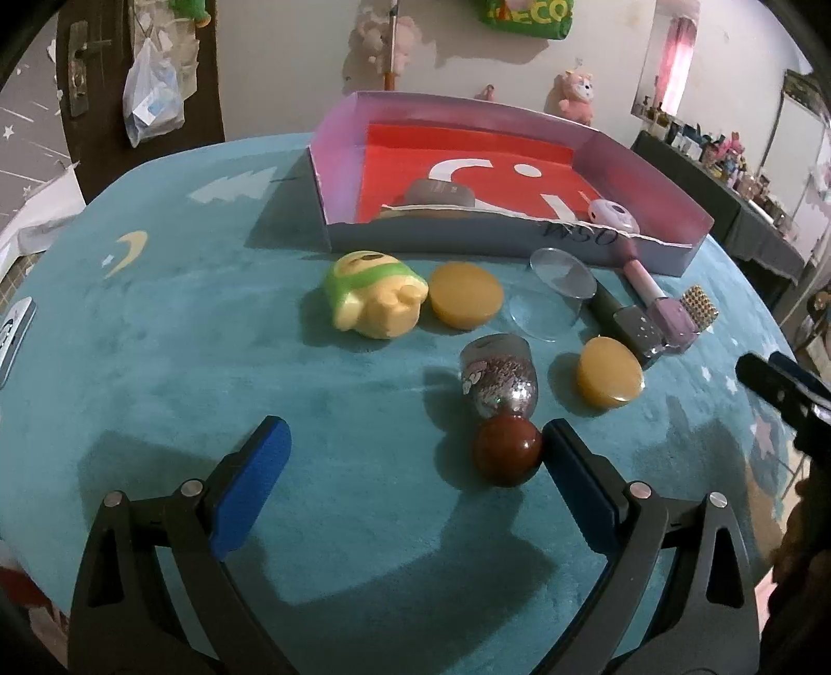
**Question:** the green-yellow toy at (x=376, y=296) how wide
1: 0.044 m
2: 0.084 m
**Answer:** 1

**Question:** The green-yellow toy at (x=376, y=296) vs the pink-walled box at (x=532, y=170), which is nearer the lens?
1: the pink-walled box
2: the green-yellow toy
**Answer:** 2

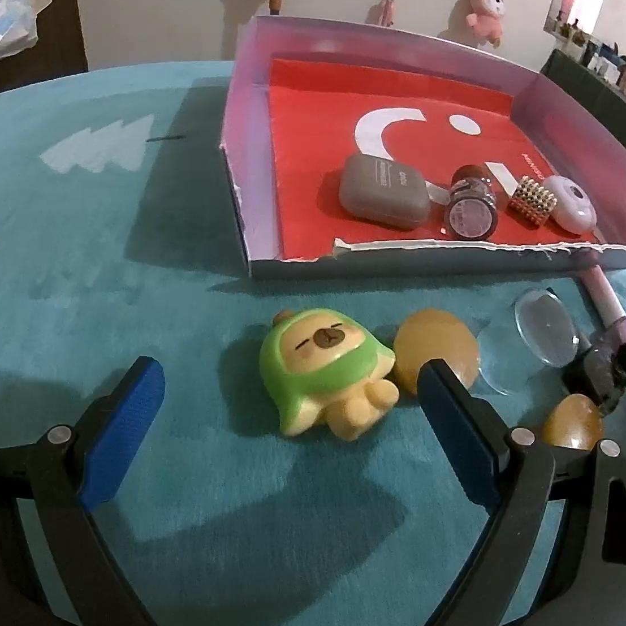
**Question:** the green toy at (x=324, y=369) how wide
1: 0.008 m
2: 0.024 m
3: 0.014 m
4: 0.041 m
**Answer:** 4

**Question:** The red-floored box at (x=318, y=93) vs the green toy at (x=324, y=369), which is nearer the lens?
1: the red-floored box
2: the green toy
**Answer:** 2

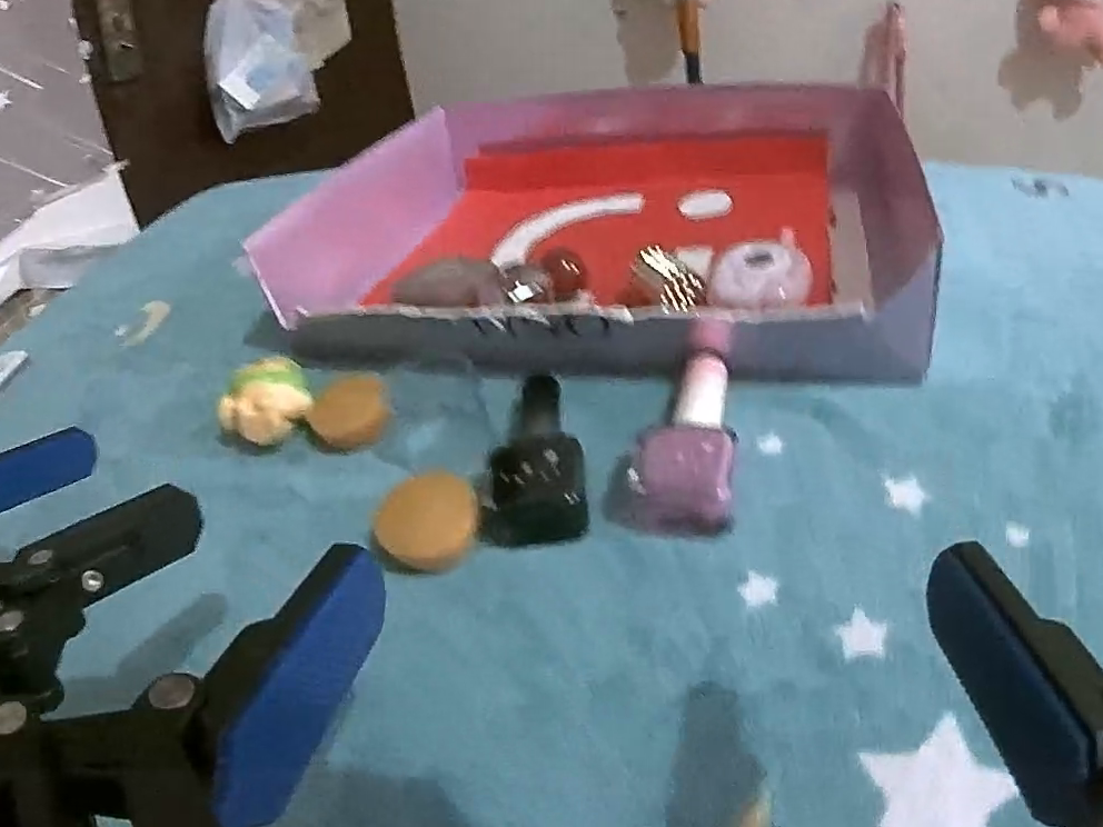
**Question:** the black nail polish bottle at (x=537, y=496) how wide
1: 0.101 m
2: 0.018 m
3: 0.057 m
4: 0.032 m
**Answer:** 4

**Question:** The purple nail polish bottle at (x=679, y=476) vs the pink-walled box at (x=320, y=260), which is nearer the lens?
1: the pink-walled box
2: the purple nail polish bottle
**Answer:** 2

